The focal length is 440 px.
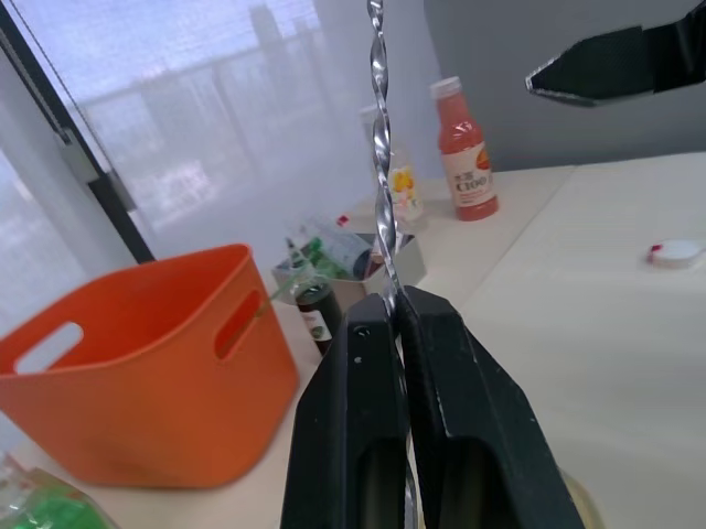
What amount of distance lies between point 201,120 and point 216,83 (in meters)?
0.08

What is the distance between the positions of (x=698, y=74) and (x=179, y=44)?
2.543ft

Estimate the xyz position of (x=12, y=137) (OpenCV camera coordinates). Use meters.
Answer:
(-0.464, -0.172, 0.583)

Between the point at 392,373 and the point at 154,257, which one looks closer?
the point at 392,373

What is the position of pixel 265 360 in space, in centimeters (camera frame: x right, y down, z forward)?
(-7.5, 8.4, 37.3)

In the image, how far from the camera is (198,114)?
30.66 inches

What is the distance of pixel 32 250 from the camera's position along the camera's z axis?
0.61 meters

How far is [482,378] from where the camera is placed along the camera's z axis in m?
0.07

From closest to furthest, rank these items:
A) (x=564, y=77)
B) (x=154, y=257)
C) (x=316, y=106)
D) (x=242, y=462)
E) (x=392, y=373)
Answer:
(x=392, y=373)
(x=564, y=77)
(x=242, y=462)
(x=154, y=257)
(x=316, y=106)

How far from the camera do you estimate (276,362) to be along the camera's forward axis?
1.277 feet

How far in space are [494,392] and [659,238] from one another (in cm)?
47.5

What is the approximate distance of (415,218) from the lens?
63.6 cm

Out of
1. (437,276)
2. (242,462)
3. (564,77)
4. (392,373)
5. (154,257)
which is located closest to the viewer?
(392,373)

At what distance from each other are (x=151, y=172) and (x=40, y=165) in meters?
0.16

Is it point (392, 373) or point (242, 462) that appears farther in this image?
point (242, 462)

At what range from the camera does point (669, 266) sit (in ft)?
1.28

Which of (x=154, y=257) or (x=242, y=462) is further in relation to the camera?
(x=154, y=257)

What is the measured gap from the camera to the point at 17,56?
1.833 feet

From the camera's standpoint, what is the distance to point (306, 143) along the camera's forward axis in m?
0.94

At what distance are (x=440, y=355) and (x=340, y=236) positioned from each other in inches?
19.44

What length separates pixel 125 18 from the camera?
2.223 ft

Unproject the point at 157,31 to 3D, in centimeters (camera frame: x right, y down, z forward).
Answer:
(-32.6, -38.7, 71.3)

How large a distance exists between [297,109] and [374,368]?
927mm
